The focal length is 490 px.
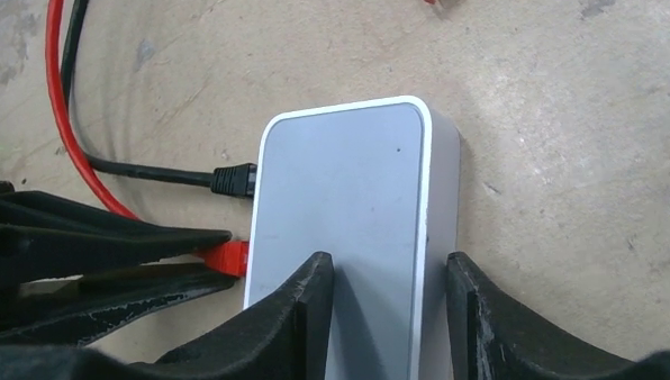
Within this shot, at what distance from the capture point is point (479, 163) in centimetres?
15.3

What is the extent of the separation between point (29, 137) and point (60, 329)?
0.24 meters

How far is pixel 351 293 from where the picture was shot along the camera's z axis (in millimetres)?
146

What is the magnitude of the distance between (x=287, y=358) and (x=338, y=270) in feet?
0.21

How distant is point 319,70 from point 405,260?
0.321 feet

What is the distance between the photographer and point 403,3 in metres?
0.18

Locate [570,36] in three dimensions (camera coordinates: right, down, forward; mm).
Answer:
(72, -47, 143)

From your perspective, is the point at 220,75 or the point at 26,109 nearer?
the point at 220,75

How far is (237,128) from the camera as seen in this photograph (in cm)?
22.6

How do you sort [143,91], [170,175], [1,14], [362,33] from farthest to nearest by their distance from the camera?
[1,14] > [143,91] > [170,175] > [362,33]

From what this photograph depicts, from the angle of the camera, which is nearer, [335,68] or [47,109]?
[335,68]

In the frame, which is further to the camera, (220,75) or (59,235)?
(220,75)

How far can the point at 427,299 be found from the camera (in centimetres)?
13.5

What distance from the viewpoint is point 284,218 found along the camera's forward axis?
0.549 feet

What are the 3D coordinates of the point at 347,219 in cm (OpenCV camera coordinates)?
(0.4, 0.9, 15.2)

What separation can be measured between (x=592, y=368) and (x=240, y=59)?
203mm

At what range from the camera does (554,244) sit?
0.14m

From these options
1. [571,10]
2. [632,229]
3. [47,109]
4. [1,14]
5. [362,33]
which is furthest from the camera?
[1,14]

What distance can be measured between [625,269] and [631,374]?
103mm

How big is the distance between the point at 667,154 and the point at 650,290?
3.7 cm

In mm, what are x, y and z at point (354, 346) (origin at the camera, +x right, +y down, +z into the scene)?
(6, 46, 142)

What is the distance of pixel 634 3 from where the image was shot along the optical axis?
0.436 feet

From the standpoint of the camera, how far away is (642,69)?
5.07 inches
